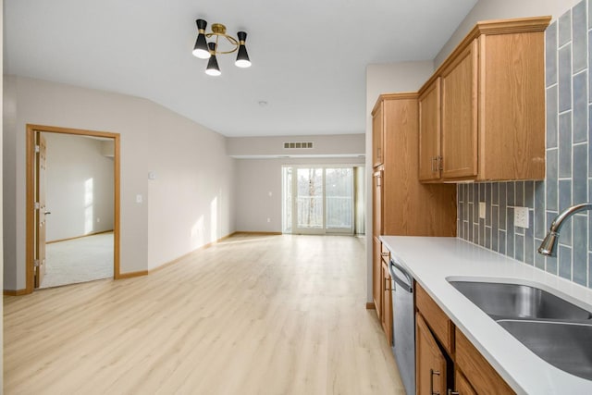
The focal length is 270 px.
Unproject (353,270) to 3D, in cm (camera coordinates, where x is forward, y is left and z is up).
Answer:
(433, -92, -116)

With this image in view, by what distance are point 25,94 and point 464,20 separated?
4.75 meters

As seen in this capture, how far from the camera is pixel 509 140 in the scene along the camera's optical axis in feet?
4.46

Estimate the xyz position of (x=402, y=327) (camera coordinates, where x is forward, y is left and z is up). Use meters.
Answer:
(1.65, -0.65, -0.79)

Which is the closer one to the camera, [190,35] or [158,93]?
[190,35]

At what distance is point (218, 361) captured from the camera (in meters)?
2.03

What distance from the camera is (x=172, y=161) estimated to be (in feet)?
15.4

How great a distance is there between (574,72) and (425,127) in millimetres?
992

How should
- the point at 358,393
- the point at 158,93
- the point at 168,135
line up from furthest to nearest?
1. the point at 168,135
2. the point at 158,93
3. the point at 358,393

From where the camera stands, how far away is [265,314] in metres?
2.81

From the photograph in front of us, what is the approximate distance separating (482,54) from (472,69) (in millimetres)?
80

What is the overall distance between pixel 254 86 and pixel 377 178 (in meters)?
2.11

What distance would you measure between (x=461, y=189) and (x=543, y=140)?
929 mm

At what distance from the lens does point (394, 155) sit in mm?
2342

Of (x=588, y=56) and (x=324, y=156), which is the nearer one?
(x=588, y=56)

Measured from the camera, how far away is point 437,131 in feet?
6.12

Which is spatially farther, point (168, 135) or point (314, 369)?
point (168, 135)

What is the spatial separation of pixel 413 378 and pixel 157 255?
13.2 feet

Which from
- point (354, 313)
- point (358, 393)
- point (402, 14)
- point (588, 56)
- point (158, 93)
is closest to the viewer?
point (588, 56)

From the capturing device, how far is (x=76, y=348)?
7.19ft

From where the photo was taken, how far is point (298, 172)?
25.4 feet

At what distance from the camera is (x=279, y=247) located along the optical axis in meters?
6.05

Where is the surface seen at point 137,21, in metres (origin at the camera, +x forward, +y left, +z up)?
(2.21, 1.28, 1.42)
